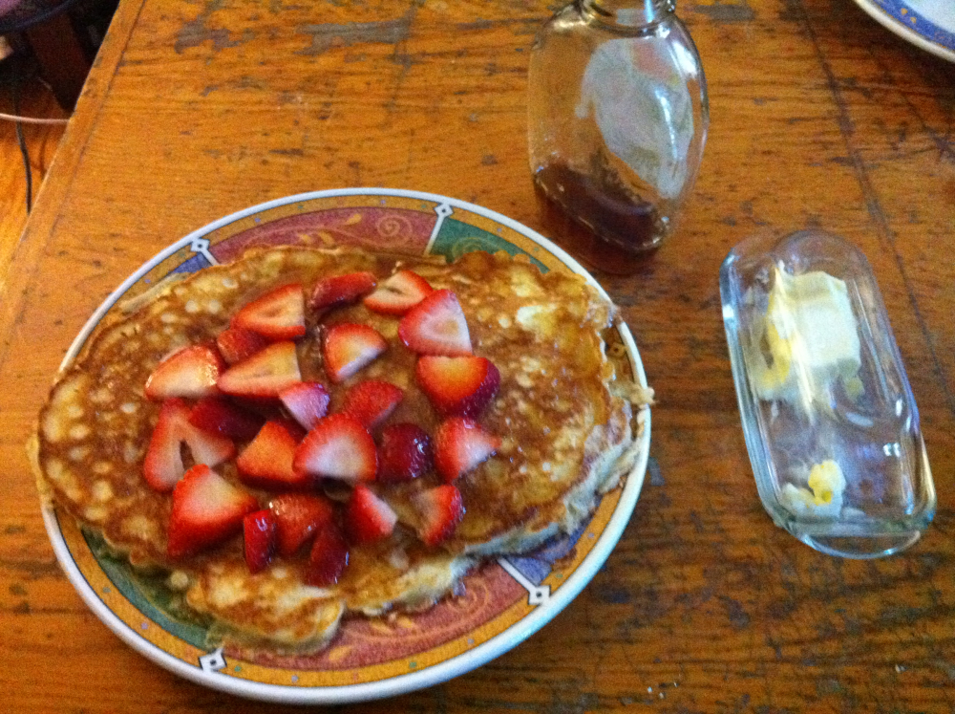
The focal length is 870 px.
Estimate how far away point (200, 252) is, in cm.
44.0
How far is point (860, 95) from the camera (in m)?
0.560
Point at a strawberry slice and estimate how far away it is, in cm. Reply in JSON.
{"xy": [205, 511], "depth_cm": 35.6}
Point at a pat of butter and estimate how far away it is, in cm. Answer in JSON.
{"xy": [806, 338], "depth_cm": 43.6}
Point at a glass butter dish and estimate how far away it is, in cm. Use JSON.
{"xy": [823, 397], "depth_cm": 42.4}
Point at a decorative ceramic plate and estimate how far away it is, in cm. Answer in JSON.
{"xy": [359, 638], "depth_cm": 34.3}
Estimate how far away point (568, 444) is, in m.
0.383
